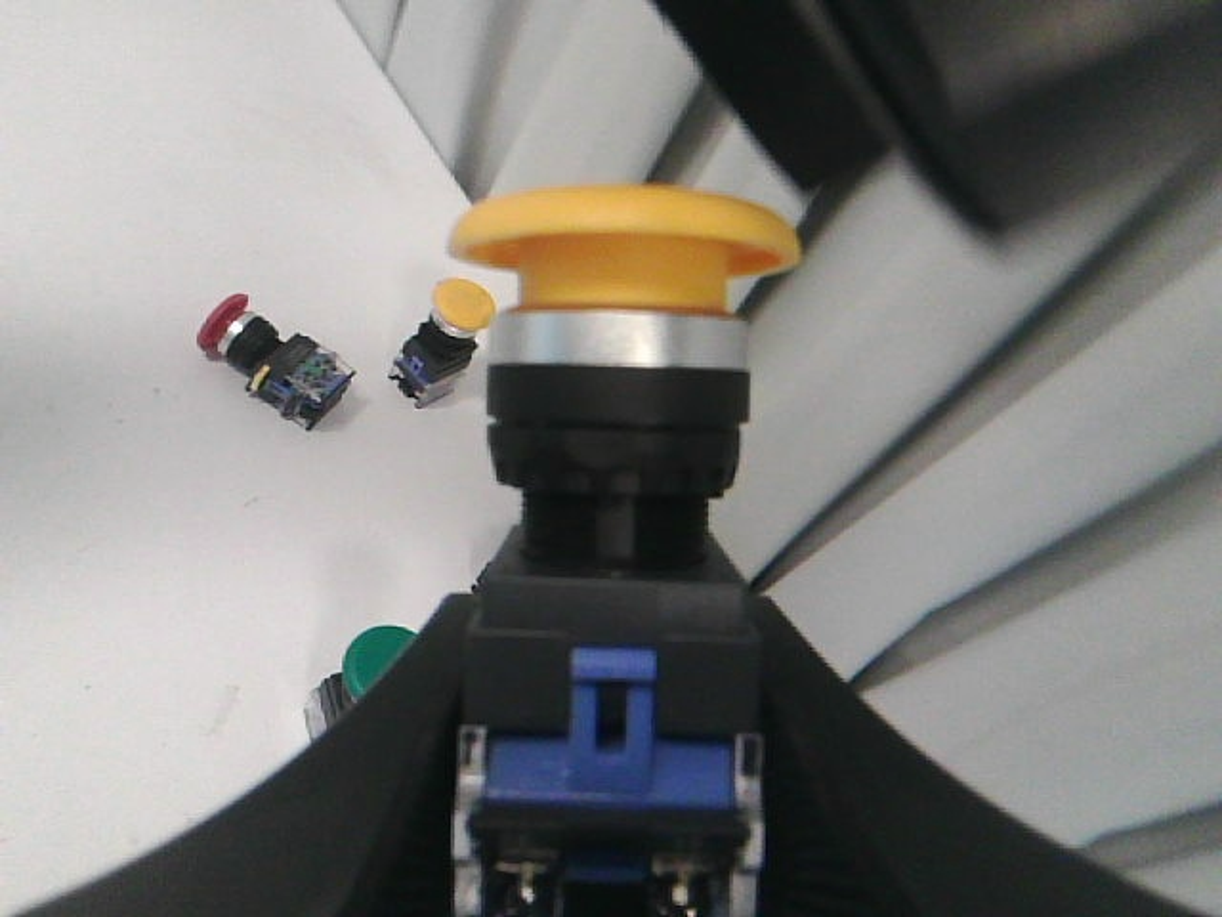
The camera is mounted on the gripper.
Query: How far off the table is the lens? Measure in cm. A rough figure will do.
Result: It's 43 cm up.
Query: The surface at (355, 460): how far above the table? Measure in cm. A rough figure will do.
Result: Its height is 0 cm.
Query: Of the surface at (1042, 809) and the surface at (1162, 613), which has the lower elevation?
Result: It's the surface at (1042, 809).
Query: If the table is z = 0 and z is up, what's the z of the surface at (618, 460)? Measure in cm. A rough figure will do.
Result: Its height is 36 cm.
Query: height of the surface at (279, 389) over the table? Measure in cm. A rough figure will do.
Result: It's 2 cm up.
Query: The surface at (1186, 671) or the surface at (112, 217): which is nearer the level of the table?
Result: It's the surface at (112, 217).
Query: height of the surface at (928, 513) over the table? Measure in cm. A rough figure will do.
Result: It's 17 cm up.
